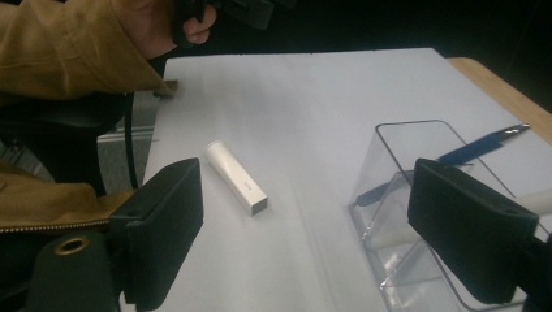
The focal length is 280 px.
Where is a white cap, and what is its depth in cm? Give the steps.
Position in the image: (236, 177)
Edges: (227, 184), (244, 170)
Apparent size = sqrt((244 - 227)^2 + (184 - 170)^2) = 22 px
True size ≈ 2.2 cm
Distance from the camera = focal length * true size / apparent size = 280 * 2.2 / 22 = 28.0 cm
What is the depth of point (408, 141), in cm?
22.6
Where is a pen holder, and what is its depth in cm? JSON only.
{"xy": [402, 189], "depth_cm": 18.2}
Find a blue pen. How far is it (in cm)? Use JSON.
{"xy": [469, 151], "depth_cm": 19.2}
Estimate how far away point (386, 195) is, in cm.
20.4
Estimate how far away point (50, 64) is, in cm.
33.2
